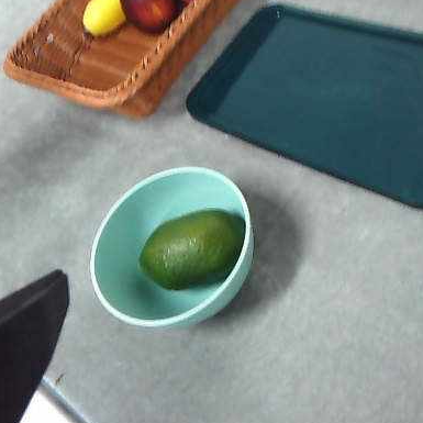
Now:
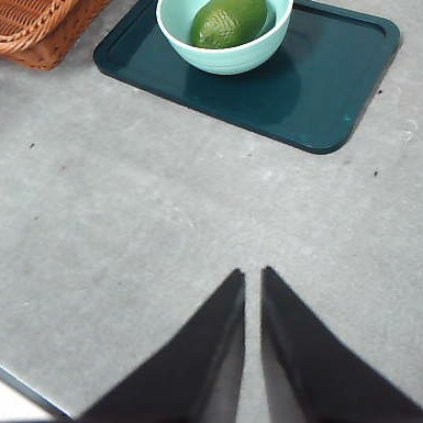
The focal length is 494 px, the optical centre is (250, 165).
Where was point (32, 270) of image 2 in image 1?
[125, 328]
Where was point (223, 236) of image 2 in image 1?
[315, 303]
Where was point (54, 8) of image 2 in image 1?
[147, 61]
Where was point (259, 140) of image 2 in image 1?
[355, 192]
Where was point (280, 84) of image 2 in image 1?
[378, 128]
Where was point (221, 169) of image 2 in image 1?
[313, 226]
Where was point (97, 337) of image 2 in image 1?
[184, 408]
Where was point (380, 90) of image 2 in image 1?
out of view
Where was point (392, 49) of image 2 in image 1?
out of view
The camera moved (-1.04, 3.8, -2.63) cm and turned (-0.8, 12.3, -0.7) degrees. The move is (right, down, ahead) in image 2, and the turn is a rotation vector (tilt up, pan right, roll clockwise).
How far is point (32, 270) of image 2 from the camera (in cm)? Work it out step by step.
In image 1: (125, 328)
Lens distortion: small
Without the rotation = (125, 328) rotated by (0.8, -12.3, 0.7) degrees = (2, 331)
Shift in y = 331 - 270 = 61 px
Pixels from centre = 331 - 165 = 166 px
Depth = (focal length * move down - pixels from centre * move ahead) / shift = (494 * 3.8 - 166 * (-2.63)) / 61 = (1877.2 - (-436.58)) / 61 = 2313.78 / 61 = 37.9 cm
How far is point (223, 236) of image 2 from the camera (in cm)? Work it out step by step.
In image 1: (315, 303)
Lens distortion: small
Without the rotation = (315, 303) rotated by (0.8, -12.3, 0.7) degrees = (207, 295)
Shift in y = 295 - 236 = 59 px
Pixels from centre = 295 - 165 = 130 px
Depth = (focal length * move down - pixels from centre * move ahead) / shift = (494 * 3.8 - 130 * (-2.63)) / 59 = (1877.2 - (-341.9)) / 59 = 2219.1 / 59 = 37.6 cm
